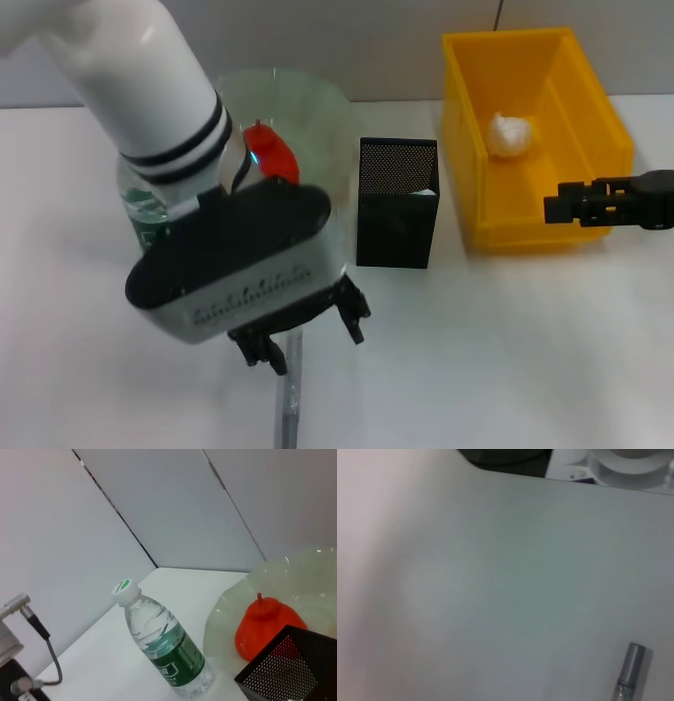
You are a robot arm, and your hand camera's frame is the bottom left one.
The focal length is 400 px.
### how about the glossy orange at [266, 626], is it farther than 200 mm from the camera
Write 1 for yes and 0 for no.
1

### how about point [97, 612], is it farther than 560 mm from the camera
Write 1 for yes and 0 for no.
1

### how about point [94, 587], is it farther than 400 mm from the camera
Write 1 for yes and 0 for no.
1

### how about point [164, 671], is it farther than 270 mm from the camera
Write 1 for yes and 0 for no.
1

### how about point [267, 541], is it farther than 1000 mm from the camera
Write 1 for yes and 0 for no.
0

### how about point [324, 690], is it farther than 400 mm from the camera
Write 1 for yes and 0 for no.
0

